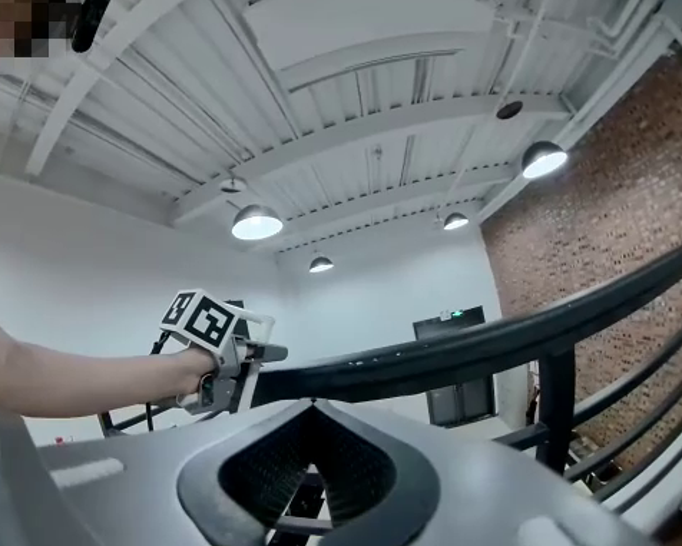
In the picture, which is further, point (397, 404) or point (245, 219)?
point (397, 404)

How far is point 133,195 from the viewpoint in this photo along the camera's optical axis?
1.921m

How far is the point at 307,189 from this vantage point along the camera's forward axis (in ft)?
11.250

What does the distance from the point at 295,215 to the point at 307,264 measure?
2004 mm

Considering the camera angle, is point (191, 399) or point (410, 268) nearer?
point (191, 399)

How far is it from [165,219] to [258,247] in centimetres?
214.2

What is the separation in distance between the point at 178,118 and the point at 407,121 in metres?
2.283

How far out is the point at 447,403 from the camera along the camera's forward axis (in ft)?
17.240

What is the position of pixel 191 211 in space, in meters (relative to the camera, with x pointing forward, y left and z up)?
(2.453, 1.959, 0.863)

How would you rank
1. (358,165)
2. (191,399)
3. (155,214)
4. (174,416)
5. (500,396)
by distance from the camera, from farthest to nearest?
(500,396), (358,165), (155,214), (174,416), (191,399)

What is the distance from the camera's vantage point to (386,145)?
2.802 meters

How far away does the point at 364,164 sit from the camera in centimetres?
313.7

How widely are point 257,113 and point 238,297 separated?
9.982 feet

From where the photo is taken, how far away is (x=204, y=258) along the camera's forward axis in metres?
3.059

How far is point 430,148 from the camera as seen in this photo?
3.025 meters

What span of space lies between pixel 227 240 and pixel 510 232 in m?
6.050

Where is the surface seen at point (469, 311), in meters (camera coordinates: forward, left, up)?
(5.395, -3.455, -0.976)

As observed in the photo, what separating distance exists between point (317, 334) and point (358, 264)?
87.61 inches

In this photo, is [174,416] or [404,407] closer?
[174,416]

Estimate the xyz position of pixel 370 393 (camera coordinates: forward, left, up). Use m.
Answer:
(0.318, -0.051, -0.193)

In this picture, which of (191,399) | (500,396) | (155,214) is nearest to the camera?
(191,399)

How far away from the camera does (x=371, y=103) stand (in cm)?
204.2

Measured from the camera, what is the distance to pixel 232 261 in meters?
3.833
